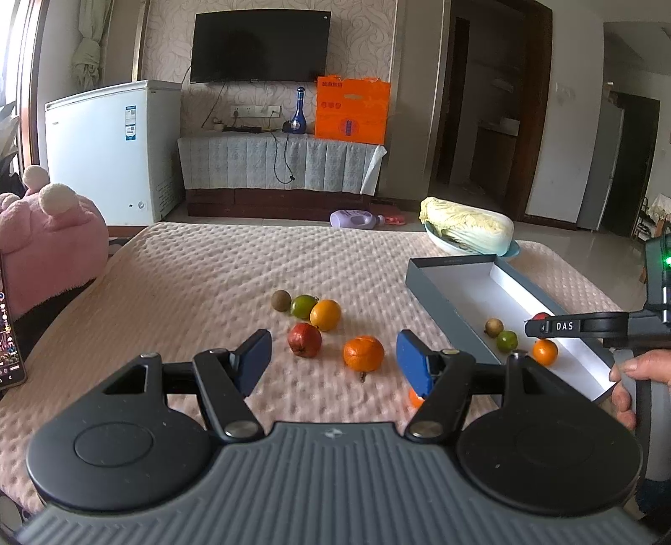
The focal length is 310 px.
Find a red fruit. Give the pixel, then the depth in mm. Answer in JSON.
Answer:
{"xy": [304, 340], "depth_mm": 297}

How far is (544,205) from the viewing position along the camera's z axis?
7.952ft

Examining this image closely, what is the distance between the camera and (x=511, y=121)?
2.558m

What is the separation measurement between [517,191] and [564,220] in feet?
2.237

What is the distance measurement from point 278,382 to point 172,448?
238mm

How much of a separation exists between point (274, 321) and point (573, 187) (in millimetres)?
3229

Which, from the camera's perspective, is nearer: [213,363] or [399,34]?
[213,363]

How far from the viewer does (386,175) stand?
2.186 meters

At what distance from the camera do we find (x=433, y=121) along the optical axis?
2.032 metres

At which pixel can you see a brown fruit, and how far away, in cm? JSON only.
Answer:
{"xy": [280, 300], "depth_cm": 36.7}

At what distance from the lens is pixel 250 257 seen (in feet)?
1.592

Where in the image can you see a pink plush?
(46,243)

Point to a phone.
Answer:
(9,336)

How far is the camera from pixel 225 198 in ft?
5.903

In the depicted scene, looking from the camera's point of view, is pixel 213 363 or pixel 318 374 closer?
pixel 213 363

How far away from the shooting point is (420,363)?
112 mm

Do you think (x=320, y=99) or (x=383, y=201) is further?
(x=383, y=201)

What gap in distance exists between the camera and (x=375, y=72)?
1.873 meters

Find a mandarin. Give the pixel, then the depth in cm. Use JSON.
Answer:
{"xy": [363, 353], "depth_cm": 28.6}

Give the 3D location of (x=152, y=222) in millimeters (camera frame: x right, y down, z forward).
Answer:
(-1059, -236, 1589)

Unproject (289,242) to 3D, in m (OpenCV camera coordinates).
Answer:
(-0.079, -0.035, 0.540)

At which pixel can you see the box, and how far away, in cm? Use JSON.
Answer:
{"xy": [457, 289], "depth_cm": 44.3}

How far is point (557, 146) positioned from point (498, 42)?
1.602m
